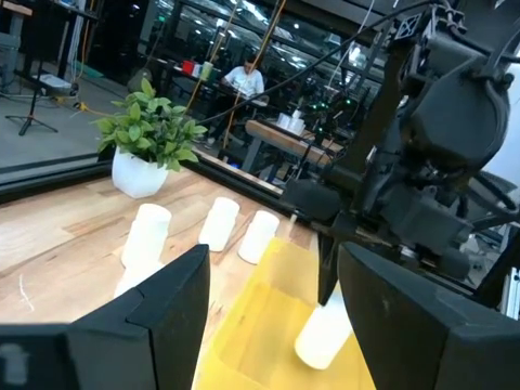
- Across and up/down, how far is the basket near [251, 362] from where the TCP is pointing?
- 0.2 inches left, then 8.1 inches down
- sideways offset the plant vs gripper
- 5.9 inches left
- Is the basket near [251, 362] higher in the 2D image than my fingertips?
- no
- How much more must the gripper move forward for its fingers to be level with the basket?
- 6.4 inches
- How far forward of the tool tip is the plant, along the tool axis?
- 16.5 inches
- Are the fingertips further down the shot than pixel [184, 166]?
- yes
